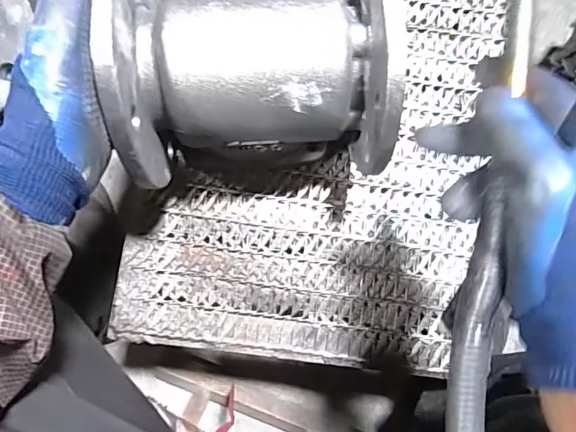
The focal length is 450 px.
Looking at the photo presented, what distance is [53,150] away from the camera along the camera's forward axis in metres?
0.256

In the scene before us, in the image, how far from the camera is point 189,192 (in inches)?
18.33

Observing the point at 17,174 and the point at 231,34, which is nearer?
the point at 17,174

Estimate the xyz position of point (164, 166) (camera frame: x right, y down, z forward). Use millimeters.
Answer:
(-103, -41, 382)

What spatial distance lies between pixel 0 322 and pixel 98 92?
14.1cm

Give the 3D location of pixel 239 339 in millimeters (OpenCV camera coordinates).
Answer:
(-48, 127, 453)

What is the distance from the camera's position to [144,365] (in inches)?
25.23

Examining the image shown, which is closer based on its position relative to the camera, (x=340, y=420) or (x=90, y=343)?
(x=90, y=343)

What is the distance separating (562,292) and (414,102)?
0.321 metres

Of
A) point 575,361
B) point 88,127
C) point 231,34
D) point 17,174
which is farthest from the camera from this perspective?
point 231,34

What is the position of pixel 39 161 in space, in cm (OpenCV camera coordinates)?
(-13.6, -2.9, 25.3)

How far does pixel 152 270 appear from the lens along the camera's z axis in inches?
18.00

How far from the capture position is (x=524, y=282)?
8.22 inches

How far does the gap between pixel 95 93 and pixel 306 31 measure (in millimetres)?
144

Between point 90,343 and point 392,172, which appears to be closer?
point 90,343

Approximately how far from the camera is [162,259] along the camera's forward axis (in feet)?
1.507

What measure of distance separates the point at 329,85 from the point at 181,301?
26.6 cm

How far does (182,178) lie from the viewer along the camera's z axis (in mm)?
467

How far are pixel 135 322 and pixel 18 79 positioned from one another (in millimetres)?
267

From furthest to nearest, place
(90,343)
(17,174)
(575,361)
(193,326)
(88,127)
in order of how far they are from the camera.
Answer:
(193,326) → (90,343) → (88,127) → (17,174) → (575,361)

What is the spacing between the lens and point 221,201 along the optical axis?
18.31 inches

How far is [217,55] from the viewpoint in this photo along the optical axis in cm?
31.3

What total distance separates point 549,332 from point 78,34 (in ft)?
0.972
